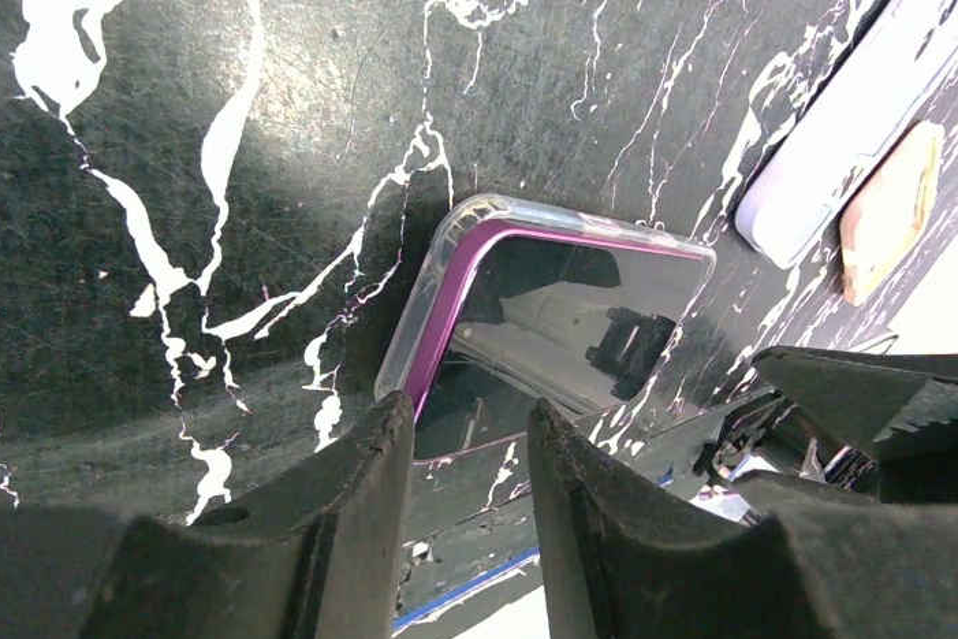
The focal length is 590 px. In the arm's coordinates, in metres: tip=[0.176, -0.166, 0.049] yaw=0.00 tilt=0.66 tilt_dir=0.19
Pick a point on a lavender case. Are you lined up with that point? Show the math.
Lavender case: pixel (554, 293)
Where the gripper would land if lowered straight down: (428, 364)
Gap right in the picture ~ 0.045 m
Gap up in the picture ~ 0.001 m
Picture right, in the arm's axes = (cos(yaw), sin(yaw)) = (cos(0.00), sin(0.00)) = (1.000, 0.000)
Picture up, in the arm's axes = (-sin(yaw), cos(yaw)) = (0.000, 1.000)
Move = gap right * picture right + gap up * picture up = 0.045 * (1.000, 0.000) + 0.001 * (0.000, 1.000) = (0.045, 0.001) m
Target = tip + move = (0.176, -0.166) + (0.045, 0.001) = (0.221, -0.165) m
Length of the move = sqrt(0.045**2 + 0.001**2) = 0.045 m
Lined up (within 0.02 m)? 0.045 >= 0.02, so no
